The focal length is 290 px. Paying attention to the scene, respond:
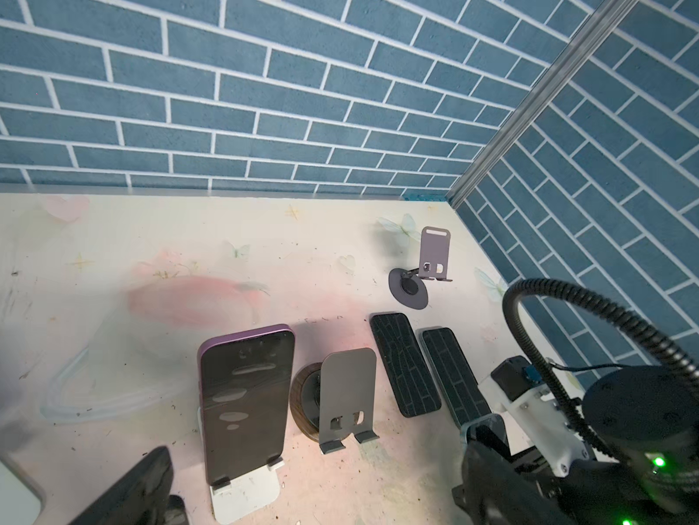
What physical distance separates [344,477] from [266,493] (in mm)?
91

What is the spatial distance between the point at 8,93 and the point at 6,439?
347mm

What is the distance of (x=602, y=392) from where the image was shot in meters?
0.215

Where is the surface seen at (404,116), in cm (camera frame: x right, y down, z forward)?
(9.5, -24.5, 56.2)

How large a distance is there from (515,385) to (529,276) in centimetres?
50.4

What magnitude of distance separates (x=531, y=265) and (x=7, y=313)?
883mm

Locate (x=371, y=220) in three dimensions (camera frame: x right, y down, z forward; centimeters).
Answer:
(4.0, -7.8, 62.3)

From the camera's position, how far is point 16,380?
243 mm

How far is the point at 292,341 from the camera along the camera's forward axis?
0.218 meters

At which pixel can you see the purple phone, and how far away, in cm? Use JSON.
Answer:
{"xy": [244, 399], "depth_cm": 21.3}

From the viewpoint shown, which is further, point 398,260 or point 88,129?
point 398,260

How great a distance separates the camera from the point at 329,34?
406mm

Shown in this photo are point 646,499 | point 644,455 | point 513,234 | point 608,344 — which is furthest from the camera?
point 513,234

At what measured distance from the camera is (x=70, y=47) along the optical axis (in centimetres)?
30.1

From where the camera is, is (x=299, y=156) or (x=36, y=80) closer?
(x=36, y=80)

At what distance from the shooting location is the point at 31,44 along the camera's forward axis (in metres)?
0.286

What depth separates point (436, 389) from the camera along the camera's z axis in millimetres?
443

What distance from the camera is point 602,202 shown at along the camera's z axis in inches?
23.84
